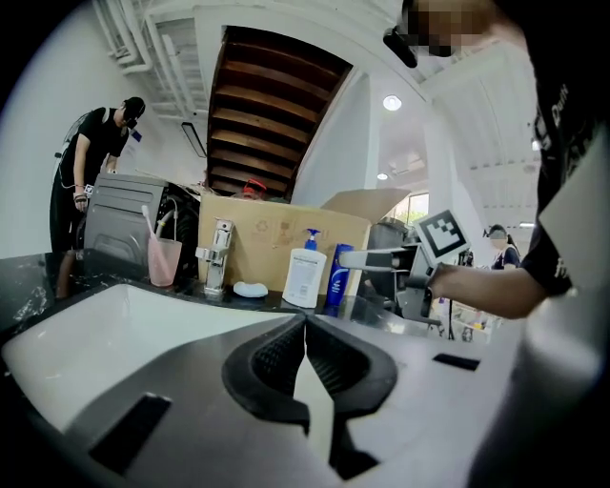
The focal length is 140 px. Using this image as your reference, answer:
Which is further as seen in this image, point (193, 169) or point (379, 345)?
point (193, 169)

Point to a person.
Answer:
(81, 164)

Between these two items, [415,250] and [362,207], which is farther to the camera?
[362,207]

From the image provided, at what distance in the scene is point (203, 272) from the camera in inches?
14.63

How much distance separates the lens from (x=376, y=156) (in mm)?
805

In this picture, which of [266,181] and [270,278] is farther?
[266,181]

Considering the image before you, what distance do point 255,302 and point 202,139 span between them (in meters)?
3.460

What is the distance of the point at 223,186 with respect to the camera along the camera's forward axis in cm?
210.9

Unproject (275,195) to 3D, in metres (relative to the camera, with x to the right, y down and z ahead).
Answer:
(-0.520, -0.844, 2.408)

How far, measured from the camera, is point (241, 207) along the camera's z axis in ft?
1.153

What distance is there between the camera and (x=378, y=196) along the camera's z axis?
61.4 cm

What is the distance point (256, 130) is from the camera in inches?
56.20

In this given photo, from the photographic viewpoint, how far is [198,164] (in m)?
2.575

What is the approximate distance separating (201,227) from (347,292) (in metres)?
0.524

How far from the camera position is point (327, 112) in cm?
156.4

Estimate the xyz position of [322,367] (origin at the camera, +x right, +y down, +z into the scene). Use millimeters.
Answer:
(12, 85, 81)

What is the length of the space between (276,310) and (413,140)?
2.367 m

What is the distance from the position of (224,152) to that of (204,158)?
1637mm
